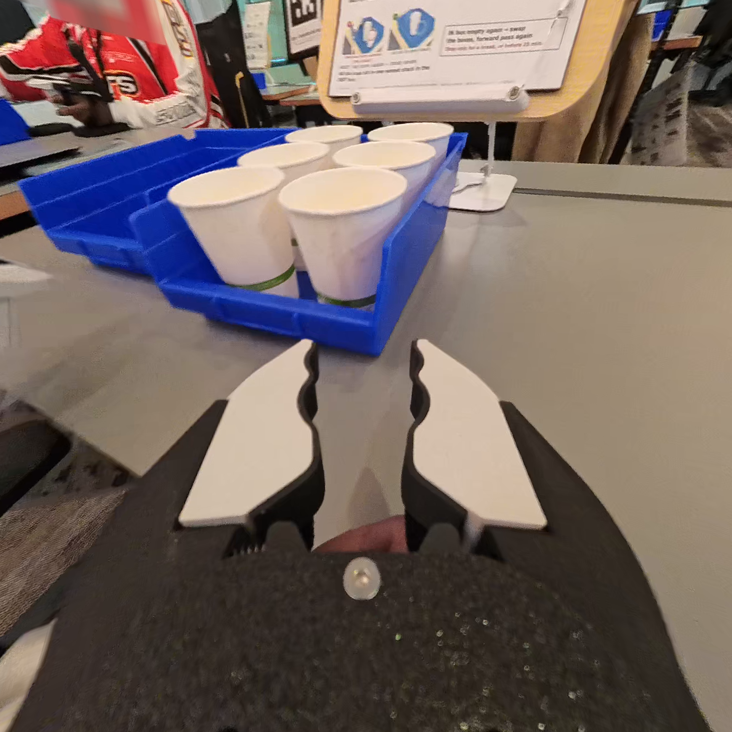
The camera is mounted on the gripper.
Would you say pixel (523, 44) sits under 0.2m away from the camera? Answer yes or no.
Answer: no
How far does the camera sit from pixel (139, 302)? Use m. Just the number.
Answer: 0.34
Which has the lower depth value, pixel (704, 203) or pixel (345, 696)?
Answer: pixel (345, 696)
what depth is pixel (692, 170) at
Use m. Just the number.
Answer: 0.49
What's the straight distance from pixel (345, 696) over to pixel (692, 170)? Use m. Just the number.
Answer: 0.78
